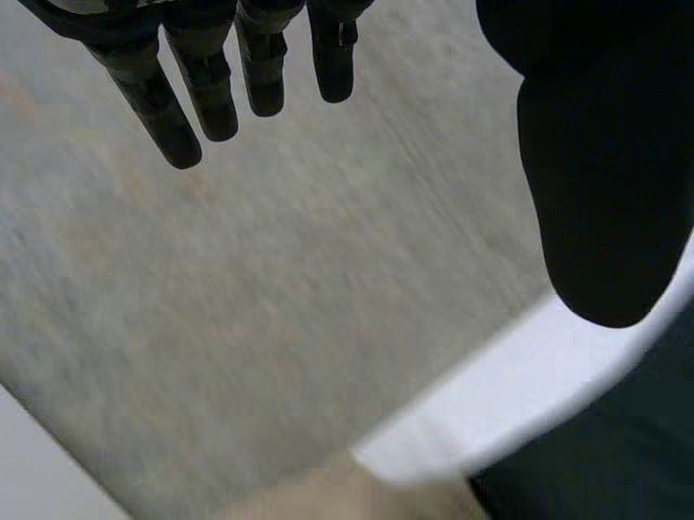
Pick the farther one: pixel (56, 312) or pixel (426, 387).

Pixel (426, 387).

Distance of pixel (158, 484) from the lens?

543 mm.

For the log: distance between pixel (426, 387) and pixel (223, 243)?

332 mm.

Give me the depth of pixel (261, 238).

529 mm.

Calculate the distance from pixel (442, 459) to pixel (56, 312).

475 mm.

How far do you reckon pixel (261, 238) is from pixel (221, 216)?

55 mm.

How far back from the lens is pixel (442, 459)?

461 mm.

